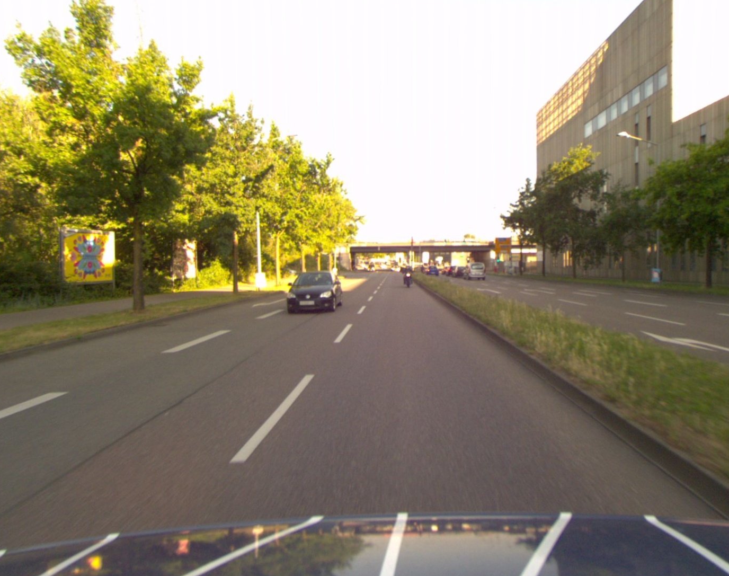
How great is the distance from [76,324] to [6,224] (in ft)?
22.6

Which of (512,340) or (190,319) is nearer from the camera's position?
(512,340)

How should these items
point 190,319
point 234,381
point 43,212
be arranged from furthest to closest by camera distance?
point 43,212 → point 190,319 → point 234,381

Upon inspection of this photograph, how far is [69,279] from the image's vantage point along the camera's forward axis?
25.0m

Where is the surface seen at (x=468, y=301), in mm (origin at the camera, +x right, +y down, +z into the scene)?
(3691, 460, 16465)

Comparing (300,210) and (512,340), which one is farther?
(300,210)

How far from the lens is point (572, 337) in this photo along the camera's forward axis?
8004 mm

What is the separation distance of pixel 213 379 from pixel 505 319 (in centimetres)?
604

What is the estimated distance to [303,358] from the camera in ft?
29.7

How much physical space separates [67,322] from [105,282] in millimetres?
13223

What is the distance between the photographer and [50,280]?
23054 millimetres

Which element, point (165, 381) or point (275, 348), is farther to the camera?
point (275, 348)

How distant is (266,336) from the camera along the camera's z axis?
12.0 meters

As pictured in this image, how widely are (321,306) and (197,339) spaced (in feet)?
16.4

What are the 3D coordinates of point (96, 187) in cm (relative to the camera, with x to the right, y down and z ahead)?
(-792, -304, 1514)

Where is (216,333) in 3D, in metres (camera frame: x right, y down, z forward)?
(-3.73, 1.16, 12.93)

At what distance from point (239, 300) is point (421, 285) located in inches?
561

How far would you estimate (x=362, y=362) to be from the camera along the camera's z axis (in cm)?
839

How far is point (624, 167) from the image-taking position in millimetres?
47894

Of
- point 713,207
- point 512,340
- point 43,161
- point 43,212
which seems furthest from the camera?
point 713,207

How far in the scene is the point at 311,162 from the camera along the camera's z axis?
111 ft

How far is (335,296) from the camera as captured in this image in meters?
17.0

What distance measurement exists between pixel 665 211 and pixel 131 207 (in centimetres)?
2785
